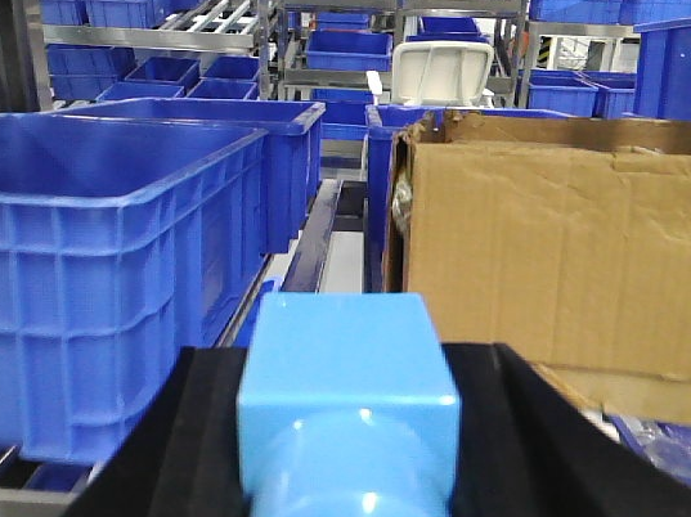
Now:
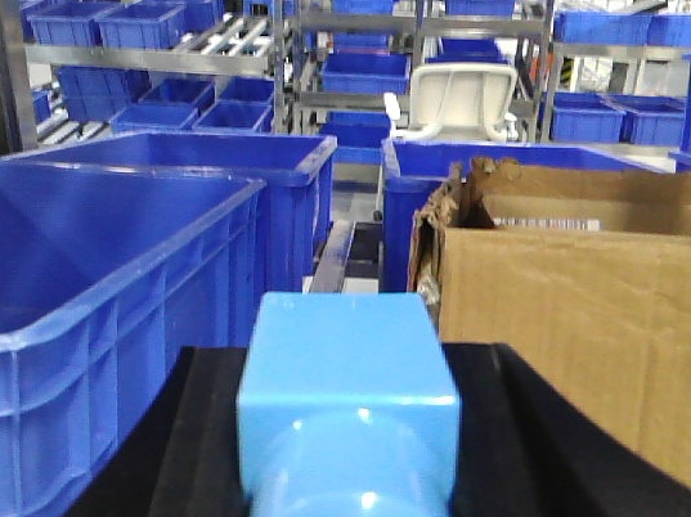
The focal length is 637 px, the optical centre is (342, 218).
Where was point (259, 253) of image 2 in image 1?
[261, 192]
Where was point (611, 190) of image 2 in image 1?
[558, 135]
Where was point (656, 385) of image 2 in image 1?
[570, 255]
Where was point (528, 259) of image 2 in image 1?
[476, 163]
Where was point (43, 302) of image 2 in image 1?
hidden
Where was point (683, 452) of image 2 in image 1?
[590, 305]
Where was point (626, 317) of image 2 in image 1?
[547, 205]
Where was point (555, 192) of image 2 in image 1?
[511, 136]
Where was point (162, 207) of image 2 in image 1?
[178, 153]
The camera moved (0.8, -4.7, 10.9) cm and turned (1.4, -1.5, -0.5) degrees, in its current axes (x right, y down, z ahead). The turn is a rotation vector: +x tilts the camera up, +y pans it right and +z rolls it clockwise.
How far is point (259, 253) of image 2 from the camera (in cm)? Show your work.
Match in image 1: (261, 192)
Lens distortion: small
Without the rotation = (261, 192) rotated by (-1.4, 1.5, 0.5) degrees = (278, 207)
Parallax in y = 207 - 253 = -46 px
Pixels from centre = 207 - 218 = -11 px
Depth = (focal length * move down - pixels from centre * move ahead) / parallax = (637 * (-4.7) - (-11) * 10.9) / (-46) = (-2993.9 - (-119.9)) / (-46) = -2874 / (-46) = 62.5 cm
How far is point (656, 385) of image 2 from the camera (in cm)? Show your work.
Match in image 1: (570, 255)
Lens distortion: small
Without the rotation = (570, 255) rotated by (-1.4, 1.5, 0.5) degrees = (589, 273)
Parallax in y = 273 - 385 = -112 px
Pixels from centre = 273 - 218 = 55 px
Depth = (focal length * move down - pixels from centre * move ahead) / parallax = (637 * (-4.7) - 55 * 10.9) / (-112) = (-2993.9 - 599.5) / (-112) = -3593.4 / (-112) = 32.1 cm
